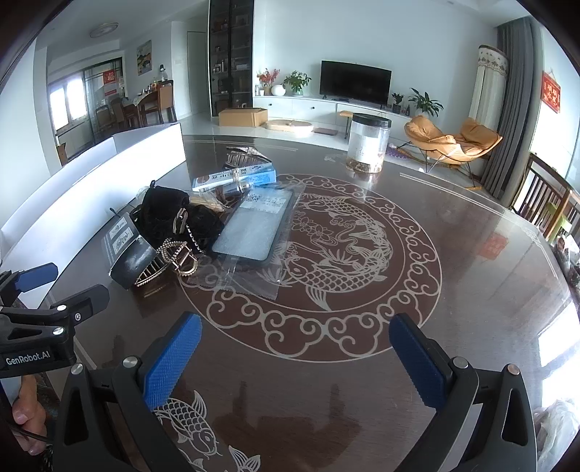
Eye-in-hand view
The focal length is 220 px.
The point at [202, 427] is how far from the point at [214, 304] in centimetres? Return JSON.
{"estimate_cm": 12.7}
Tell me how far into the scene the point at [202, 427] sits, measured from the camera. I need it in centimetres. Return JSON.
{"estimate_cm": 12.9}
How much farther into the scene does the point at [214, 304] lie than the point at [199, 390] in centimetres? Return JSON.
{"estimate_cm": 6.5}
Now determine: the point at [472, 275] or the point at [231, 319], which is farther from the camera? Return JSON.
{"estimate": "point at [472, 275]"}
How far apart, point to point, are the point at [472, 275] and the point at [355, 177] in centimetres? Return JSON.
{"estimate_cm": 29.3}
